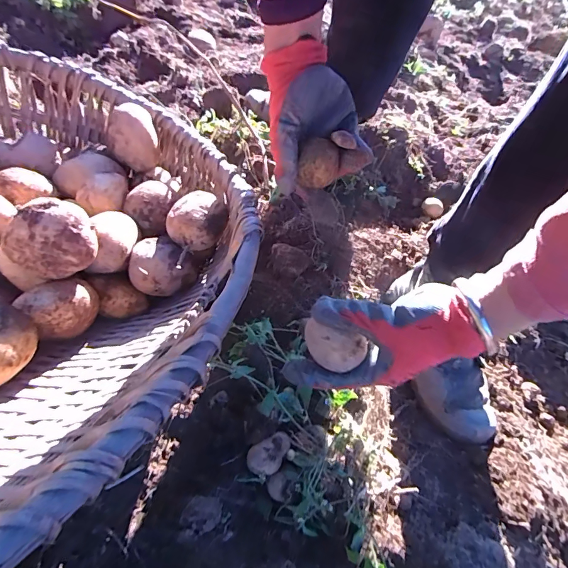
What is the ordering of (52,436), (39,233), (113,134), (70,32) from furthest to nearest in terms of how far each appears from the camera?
(70,32) → (113,134) → (39,233) → (52,436)

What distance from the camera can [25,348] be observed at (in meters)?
0.28

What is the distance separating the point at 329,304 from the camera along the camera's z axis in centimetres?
29.7

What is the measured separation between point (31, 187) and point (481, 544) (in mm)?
531

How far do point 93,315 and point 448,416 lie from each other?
0.36m

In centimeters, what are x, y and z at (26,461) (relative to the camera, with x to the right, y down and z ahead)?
(-13.8, 9.5, 20.5)

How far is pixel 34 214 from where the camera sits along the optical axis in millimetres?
294

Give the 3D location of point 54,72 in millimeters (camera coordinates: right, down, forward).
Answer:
(-263, -242, 448)

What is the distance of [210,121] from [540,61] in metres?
1.31

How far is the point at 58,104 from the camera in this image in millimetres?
476

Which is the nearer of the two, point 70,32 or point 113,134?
point 113,134

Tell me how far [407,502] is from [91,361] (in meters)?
0.30

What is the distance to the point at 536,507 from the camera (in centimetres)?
33.4

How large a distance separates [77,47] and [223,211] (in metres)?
0.72

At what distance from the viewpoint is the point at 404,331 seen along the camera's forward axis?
0.27m

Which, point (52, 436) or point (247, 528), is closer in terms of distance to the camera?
point (52, 436)

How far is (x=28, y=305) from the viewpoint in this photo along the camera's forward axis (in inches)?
12.11

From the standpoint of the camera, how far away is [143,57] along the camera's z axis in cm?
83.0

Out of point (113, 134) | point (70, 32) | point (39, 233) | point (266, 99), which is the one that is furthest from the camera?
point (70, 32)

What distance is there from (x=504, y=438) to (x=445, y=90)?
42.98 inches

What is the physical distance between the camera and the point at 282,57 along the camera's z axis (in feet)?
1.15

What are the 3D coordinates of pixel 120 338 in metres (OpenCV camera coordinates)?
(-0.145, 0.048, 0.342)

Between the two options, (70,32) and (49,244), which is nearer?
(49,244)
